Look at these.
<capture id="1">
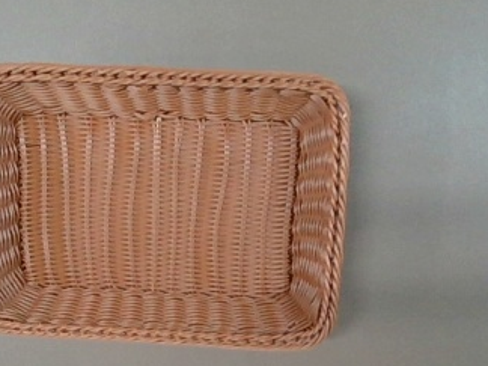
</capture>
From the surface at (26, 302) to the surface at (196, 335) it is 17.5 centimeters.
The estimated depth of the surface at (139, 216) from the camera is 57.8 centimeters.
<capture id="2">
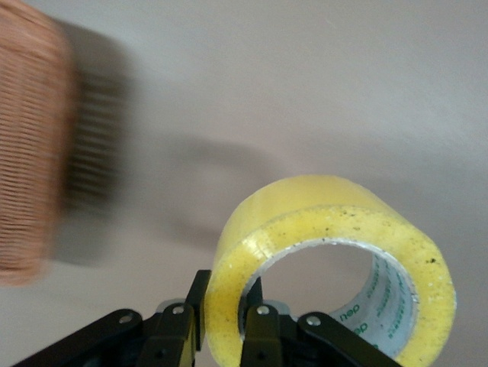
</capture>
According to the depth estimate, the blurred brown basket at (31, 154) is 29.8 centimeters from the camera.
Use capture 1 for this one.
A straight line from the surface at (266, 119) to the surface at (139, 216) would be 15.5 centimeters long.
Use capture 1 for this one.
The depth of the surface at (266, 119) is 57.8 centimeters.
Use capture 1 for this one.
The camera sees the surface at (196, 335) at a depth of 52.5 centimeters.
